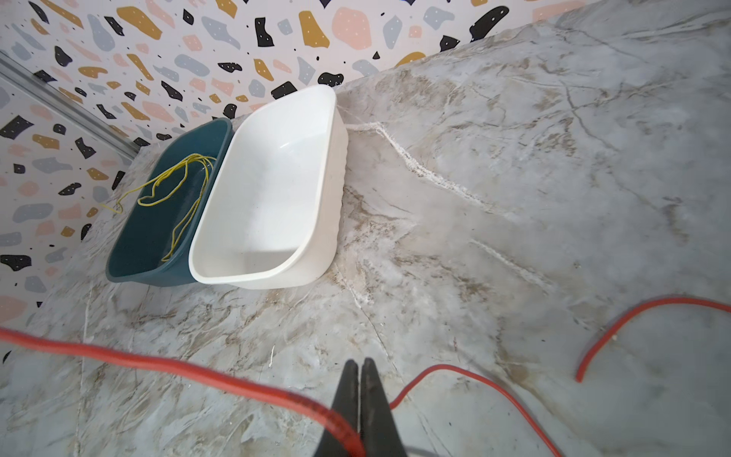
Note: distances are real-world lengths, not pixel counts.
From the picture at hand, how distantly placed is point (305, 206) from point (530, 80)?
291mm

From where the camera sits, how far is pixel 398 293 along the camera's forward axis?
0.773ft

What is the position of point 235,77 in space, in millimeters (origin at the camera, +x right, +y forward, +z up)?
(-232, 485, 262)

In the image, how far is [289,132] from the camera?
15.22 inches

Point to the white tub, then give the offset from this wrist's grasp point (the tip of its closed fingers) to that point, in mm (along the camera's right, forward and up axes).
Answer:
(334, 206), offset (-26, 183, 70)

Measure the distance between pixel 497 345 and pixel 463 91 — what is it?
0.269 m

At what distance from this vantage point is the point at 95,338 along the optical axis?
0.394 metres

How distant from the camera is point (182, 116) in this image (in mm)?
591

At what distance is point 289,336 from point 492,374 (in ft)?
0.600

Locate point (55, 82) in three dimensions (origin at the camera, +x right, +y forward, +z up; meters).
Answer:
(-0.660, 0.560, 0.293)

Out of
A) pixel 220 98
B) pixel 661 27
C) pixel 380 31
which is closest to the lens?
pixel 661 27

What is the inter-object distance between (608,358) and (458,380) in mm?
94

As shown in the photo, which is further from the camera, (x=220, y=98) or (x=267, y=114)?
(x=220, y=98)

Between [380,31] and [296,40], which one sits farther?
[296,40]

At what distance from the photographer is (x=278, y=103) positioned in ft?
1.164

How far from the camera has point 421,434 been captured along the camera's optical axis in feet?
0.604

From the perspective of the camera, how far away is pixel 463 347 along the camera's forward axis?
0.197 meters

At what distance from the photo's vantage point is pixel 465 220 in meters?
0.241

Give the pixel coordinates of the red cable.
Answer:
[158,362]
